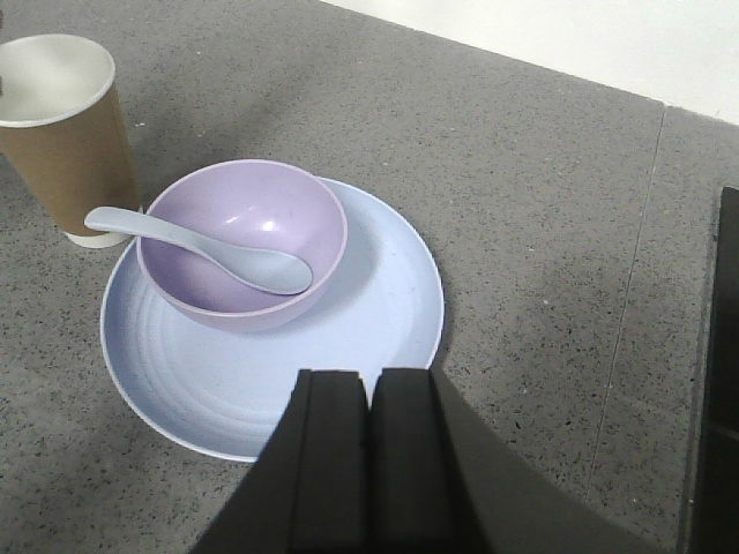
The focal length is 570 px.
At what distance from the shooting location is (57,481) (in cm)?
32.4

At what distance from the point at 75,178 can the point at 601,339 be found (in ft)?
1.216

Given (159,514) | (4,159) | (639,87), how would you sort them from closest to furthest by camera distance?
(159,514), (4,159), (639,87)

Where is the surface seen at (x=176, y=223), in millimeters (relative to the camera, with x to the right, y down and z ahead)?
(-134, -24, 396)

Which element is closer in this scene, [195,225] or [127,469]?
[127,469]

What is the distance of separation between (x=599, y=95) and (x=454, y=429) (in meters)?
0.579

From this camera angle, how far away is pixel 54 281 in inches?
16.03

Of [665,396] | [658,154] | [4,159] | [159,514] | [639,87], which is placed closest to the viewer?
[159,514]

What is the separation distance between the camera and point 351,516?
0.243 feet

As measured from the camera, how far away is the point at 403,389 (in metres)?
0.107

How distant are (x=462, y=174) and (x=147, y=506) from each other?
34.6 cm

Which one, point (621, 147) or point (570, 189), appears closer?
point (570, 189)

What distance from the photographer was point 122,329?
366 mm

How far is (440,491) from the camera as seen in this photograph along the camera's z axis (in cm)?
8.2

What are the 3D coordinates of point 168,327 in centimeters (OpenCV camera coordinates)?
(-13.4, 4.5, 37.9)

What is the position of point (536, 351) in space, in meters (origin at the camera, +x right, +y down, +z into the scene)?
(0.115, 0.065, 0.400)

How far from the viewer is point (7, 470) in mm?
326

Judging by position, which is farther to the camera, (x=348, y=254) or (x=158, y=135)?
(x=158, y=135)

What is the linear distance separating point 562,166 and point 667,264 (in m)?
0.124

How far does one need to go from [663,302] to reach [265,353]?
29.6 cm

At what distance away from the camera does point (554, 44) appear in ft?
1.947

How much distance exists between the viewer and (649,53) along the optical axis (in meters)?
0.563

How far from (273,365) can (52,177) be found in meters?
0.183
